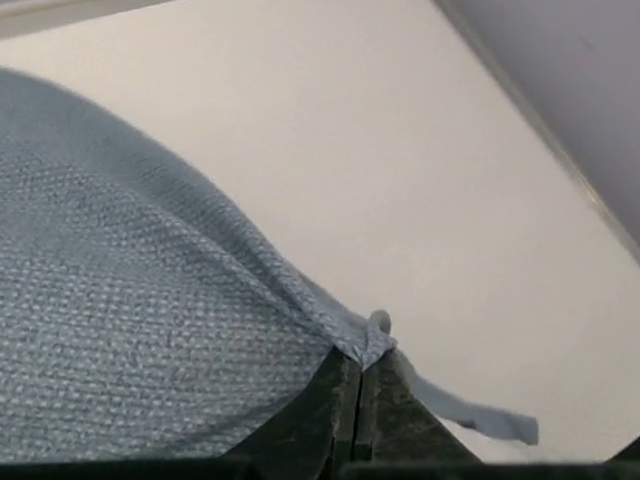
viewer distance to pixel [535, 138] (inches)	25.1
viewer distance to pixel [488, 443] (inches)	18.4
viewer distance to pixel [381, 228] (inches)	20.8
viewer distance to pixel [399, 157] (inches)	22.4
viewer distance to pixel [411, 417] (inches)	3.6
